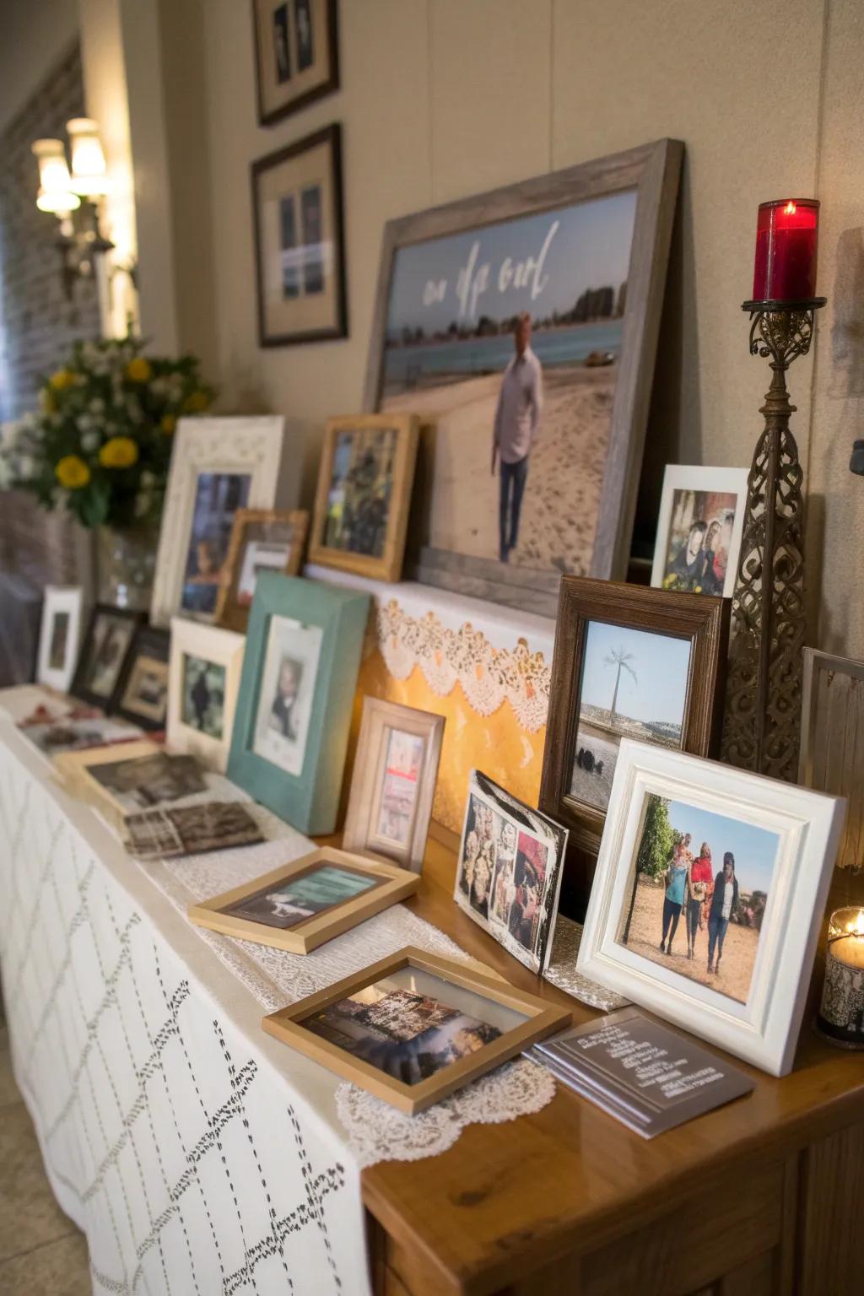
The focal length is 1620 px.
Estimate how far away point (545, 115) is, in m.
1.695
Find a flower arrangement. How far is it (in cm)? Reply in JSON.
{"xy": [106, 433], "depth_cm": 242.1}
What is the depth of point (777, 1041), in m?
1.244
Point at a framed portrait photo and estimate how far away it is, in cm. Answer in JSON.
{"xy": [527, 369], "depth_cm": 169.9}
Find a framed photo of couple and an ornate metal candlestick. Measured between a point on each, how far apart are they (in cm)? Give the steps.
Framed photo of couple: at (711, 894), depth ≈ 128.8 cm
Ornate metal candlestick: at (769, 565), depth ≈ 137.9 cm
Difference in the image plane ≈ 27.4 cm
Depth difference = 137.9 - 128.8 = 9.1 cm
Straight-line distance = √(difference in the image plane² + depth difference²) = √(27.4² + 9.1²) = 28.9 cm
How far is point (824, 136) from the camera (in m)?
1.386
